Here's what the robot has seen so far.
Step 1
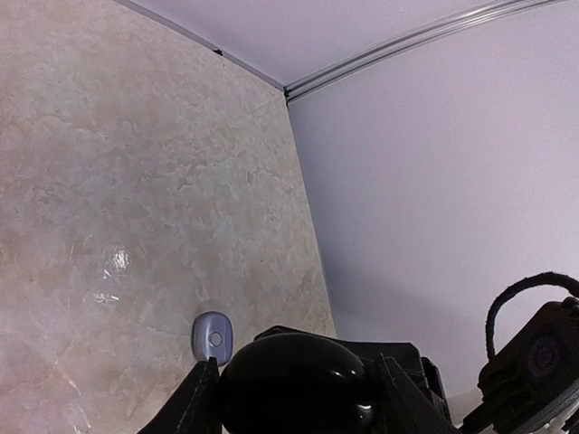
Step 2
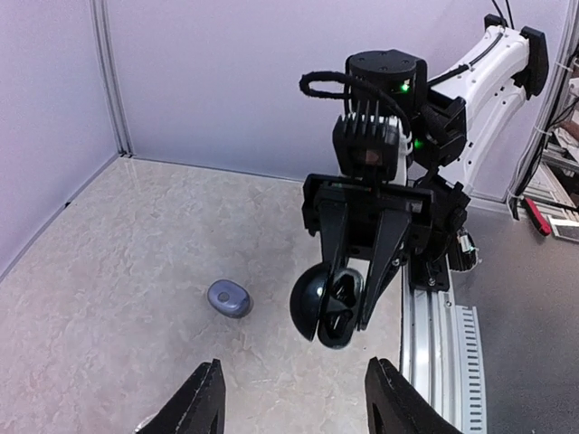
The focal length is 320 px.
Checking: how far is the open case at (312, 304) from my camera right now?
168 mm
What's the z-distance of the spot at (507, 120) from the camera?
385 mm
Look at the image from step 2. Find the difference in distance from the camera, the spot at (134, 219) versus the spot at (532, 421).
287 mm
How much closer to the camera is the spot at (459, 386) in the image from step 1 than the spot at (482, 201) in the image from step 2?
128 mm
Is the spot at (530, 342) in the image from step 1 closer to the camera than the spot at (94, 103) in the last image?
Yes
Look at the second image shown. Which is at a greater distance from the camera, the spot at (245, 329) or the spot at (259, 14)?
The spot at (259, 14)
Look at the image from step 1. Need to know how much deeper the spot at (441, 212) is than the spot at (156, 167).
230 mm
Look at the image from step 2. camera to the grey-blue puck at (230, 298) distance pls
427 mm
